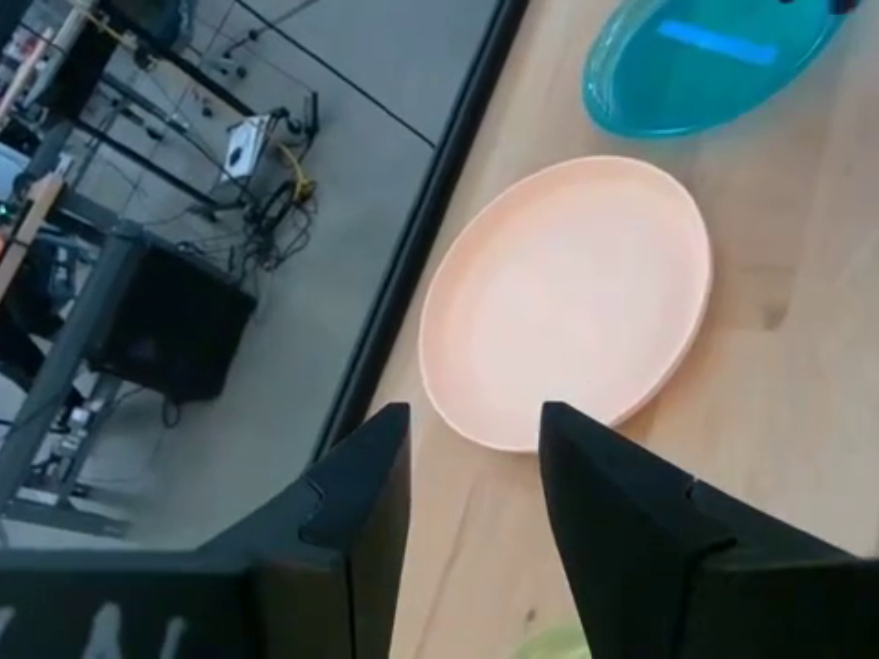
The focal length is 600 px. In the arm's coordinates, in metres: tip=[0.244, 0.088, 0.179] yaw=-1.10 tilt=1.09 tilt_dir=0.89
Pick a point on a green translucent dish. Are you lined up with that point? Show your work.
Green translucent dish: at (691, 61)
Spot straight below the gripper: (748, 596)
Error right in the image ≈ 0.059 m (measured parallel to the ground, though from here the point appears left of the landing spot)
Error up in the image ≈ 0.300 m
Image right, in the arm's axes = (cos(yaw), sin(yaw)) = (cos(-1.10), sin(-1.10)) = (0.454, -0.891)
Image up, in the arm's axes = (-sin(yaw), cos(yaw)) = (0.891, 0.454)
Move = error right · image right + error up · image up = 0.059 · (0.454, -0.891) + 0.300 · (0.891, 0.454) = (0.294, 0.084) m
New position = tip + move = (0.244, 0.088) + (0.294, 0.084) = (0.538, 0.172) m
Length of the move = √(0.294² + 0.084²) = 0.306 m
Lined up (within 0.02 m)? 0.306 ≥ 0.02, so no
